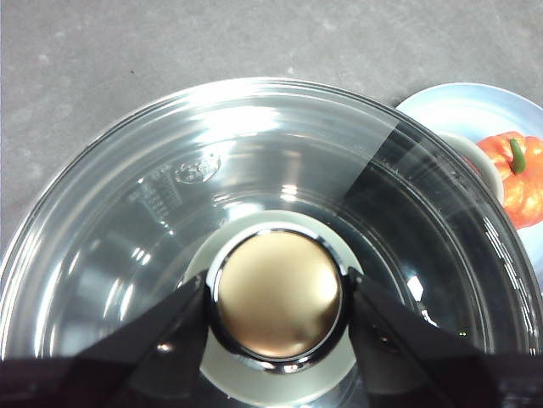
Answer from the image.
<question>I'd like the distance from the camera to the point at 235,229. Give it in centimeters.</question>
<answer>about 13.4 centimeters</answer>
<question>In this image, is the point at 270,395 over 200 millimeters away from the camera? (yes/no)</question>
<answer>no</answer>
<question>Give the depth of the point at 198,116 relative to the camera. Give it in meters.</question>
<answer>about 0.188 meters</answer>
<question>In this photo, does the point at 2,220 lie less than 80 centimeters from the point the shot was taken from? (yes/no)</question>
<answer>yes</answer>
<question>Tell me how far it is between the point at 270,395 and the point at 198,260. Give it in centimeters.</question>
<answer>about 5.1 centimeters</answer>
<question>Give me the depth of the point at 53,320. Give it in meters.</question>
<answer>about 0.178 meters</answer>
